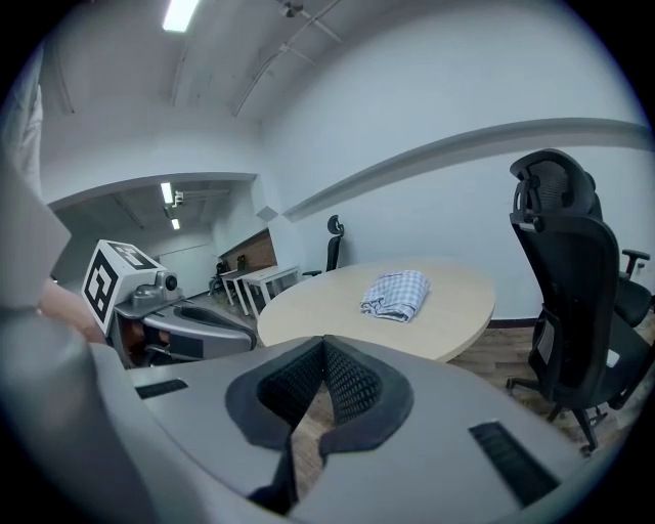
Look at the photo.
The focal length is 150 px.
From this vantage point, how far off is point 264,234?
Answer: around 2.87 m
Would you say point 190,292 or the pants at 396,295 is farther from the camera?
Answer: point 190,292
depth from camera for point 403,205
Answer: around 1.16 m
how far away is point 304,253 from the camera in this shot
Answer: around 2.14 m
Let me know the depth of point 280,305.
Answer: around 0.68 m
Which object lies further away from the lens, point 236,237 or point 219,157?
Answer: point 236,237
